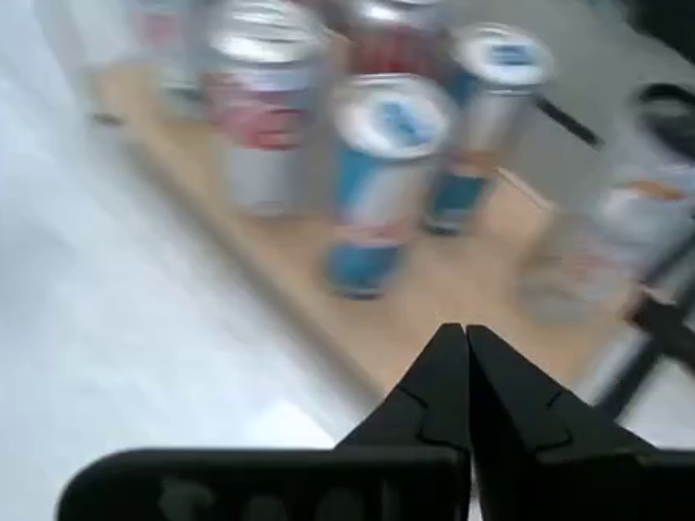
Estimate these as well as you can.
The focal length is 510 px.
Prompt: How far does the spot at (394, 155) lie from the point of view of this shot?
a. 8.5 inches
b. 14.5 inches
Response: a.

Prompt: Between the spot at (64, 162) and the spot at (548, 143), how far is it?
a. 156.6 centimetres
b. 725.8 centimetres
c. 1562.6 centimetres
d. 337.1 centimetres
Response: a.

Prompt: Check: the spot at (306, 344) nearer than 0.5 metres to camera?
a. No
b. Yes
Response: b.

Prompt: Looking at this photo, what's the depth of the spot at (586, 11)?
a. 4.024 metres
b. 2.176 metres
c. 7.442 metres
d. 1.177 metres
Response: b.

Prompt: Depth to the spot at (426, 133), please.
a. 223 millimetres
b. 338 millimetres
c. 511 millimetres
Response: a.

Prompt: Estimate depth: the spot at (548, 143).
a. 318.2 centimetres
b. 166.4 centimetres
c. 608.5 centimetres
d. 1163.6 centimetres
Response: b.

